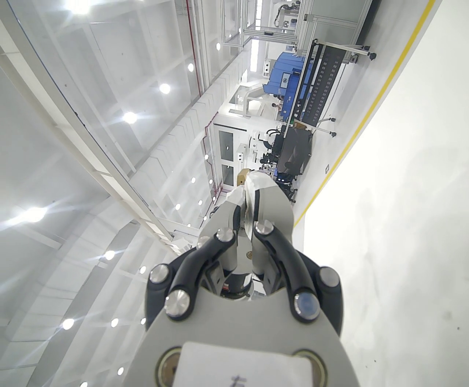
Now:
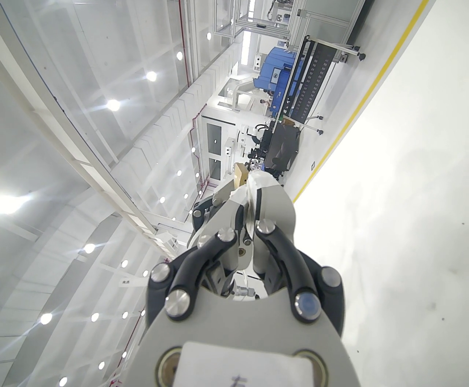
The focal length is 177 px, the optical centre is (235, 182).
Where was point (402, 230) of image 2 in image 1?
[414, 235]
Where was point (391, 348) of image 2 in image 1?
[405, 353]
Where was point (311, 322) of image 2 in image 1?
[310, 322]
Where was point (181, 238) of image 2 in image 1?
hidden
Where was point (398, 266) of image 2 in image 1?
[411, 272]
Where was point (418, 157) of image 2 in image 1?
[428, 161]
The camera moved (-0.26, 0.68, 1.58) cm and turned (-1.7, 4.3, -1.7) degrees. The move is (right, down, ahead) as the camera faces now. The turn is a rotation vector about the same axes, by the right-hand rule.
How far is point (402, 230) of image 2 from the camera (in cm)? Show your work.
Same point in image 1: (414, 235)
Lens distortion: too large to triangulate
Depth ≈ 22.0 cm
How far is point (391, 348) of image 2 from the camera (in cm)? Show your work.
Same point in image 1: (405, 353)
Lens distortion: too large to triangulate
Depth ≈ 18.1 cm
